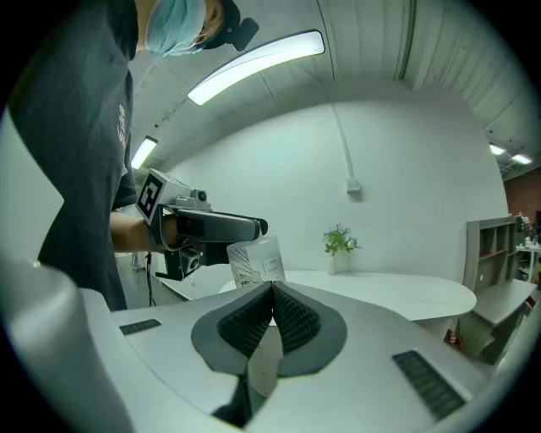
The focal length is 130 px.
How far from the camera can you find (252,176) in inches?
46.81

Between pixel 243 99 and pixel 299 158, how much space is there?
3.992 feet

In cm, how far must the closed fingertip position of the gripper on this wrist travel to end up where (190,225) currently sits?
10.5

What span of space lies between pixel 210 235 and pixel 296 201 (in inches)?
35.15

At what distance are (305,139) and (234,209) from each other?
36.35 inches

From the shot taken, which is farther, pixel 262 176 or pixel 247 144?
pixel 247 144

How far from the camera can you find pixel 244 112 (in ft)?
4.563

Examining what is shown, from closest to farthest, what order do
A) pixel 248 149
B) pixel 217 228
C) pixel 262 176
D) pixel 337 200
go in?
pixel 217 228, pixel 337 200, pixel 262 176, pixel 248 149

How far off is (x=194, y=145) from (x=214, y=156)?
73.1 centimetres

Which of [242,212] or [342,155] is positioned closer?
[342,155]

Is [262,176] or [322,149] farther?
[262,176]

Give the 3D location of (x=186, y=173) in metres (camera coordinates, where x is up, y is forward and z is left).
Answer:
(0.662, 1.764, 1.370)

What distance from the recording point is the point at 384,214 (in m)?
0.700

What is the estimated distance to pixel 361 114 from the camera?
801 millimetres

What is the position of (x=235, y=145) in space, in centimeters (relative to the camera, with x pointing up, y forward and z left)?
(82.4, 135.7, 43.0)

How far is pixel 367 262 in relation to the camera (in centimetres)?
71.0

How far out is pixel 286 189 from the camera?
102.5cm

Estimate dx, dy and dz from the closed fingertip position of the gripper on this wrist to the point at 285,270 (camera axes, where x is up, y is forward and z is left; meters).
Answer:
(-0.377, 0.840, -0.110)

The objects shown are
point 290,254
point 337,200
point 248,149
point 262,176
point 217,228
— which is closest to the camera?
point 217,228

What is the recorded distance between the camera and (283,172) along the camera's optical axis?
105.4cm

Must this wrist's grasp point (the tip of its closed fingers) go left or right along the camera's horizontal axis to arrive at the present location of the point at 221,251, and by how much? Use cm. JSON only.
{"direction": "left", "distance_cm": 7.5}

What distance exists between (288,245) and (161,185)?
917 mm

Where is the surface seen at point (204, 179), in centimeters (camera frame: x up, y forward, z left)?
(46.4, 152.3, 88.9)

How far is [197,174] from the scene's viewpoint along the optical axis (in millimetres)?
1613

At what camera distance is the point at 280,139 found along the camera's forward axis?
1110 millimetres

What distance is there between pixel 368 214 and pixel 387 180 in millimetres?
290

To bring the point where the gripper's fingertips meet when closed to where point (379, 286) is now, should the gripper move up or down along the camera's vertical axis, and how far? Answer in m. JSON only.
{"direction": "down", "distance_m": 0.318}
